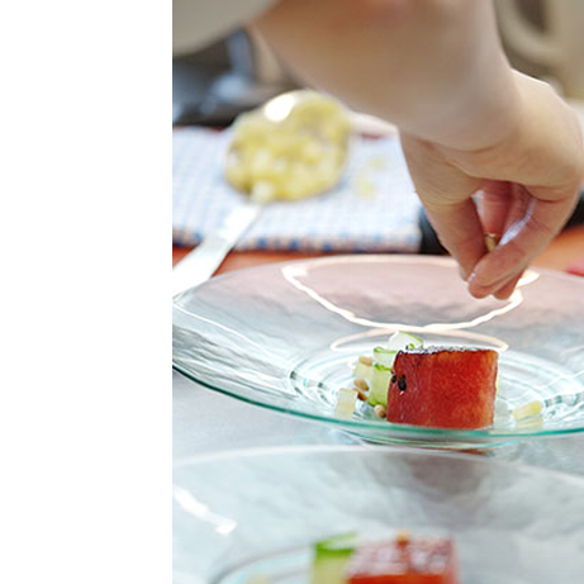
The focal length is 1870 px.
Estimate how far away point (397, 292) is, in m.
1.150
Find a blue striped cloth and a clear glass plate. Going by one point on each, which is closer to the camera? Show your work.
Blue striped cloth: at (300, 222), depth ≈ 141.1 cm
Clear glass plate: at (430, 302), depth ≈ 114.5 cm
Comparison: 114.5 < 141.1
Closer to the camera: clear glass plate
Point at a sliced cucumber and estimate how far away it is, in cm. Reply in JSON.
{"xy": [330, 580], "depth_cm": 76.8}
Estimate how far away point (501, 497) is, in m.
0.844
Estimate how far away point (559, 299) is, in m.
1.131
